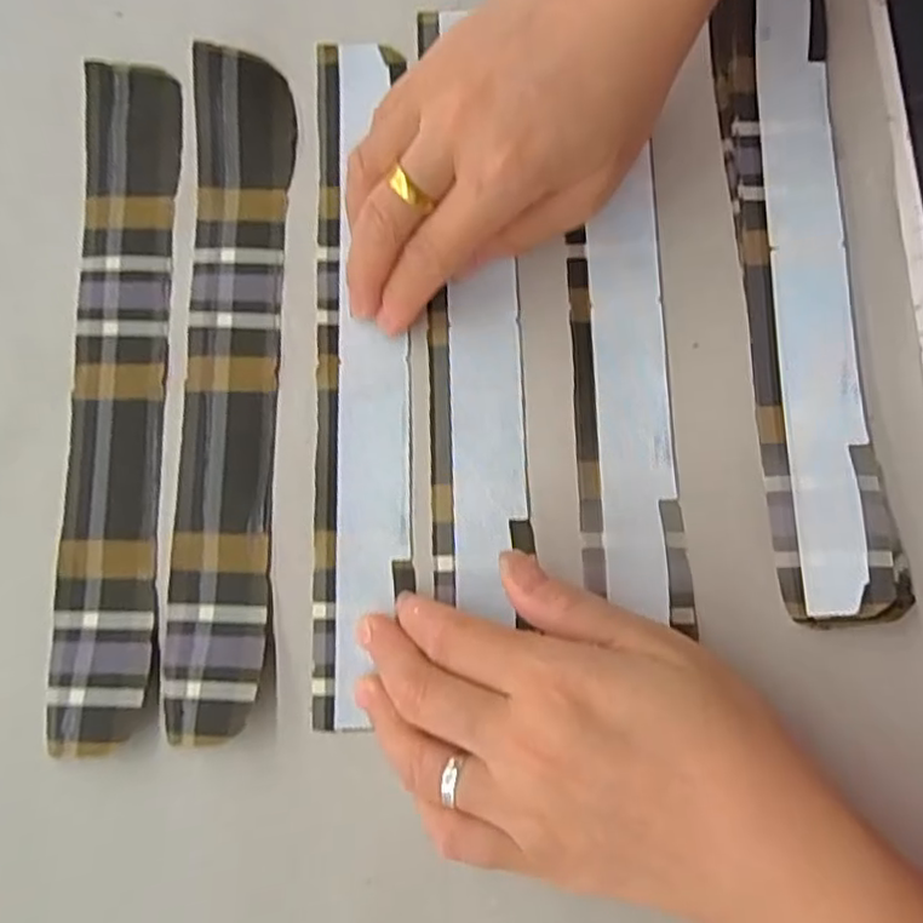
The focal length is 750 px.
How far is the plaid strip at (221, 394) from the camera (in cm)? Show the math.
Edges: (248, 52), (212, 739)
Actual span ≈ 25.5 cm
Apparent span = √((248 - 212)² + (739 - 52)²) = 688 px
Distance from the camera = focal length × actual span / apparent span = 750 × 25.5 / 688 = 27.8 cm
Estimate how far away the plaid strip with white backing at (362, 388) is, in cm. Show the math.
Edges: (370, 45), (362, 728)
Actual span ≈ 25.7 cm
Apparent span = √((370 - 362)² + (728 - 45)²) = 683 px
Distance from the camera = focal length × actual span / apparent span = 750 × 25.7 / 683 = 28.2 cm
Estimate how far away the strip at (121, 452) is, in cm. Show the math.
Edges: (139, 65), (95, 752)
Actual span ≈ 25.7 cm
Apparent span = √((139 - 95)² + (752 - 65)²) = 688 px
Distance from the camera = focal length × actual span / apparent span = 750 × 25.7 / 688 = 28.0 cm
